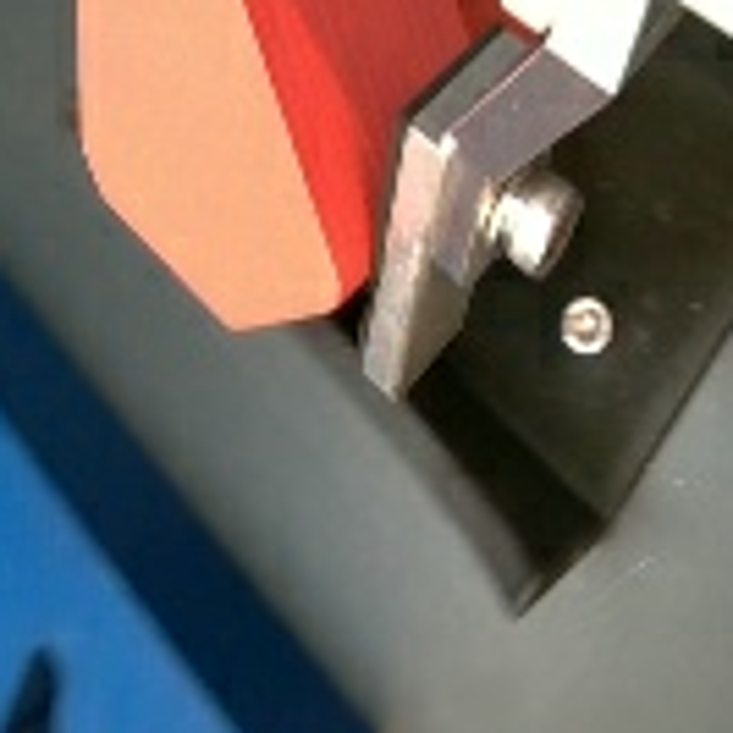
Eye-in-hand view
In this image, is the spot at pixel x=333, y=559 over 0.1 meters away from the camera? Answer yes or no. -> Yes.
In this image, is the spot at pixel x=349, y=498 over 0.1 meters away from the camera? Answer yes or no. -> Yes.
In this image, is the spot at pixel x=344, y=443 over 0.17 meters away from the camera? Answer yes or no. -> Yes.
In this image, is the spot at pixel x=421, y=570 over 0.14 meters away from the camera? Answer yes or no. -> Yes.
In this image, is the spot at pixel x=421, y=515 over 0.11 meters away from the camera? Answer yes or no. -> Yes.
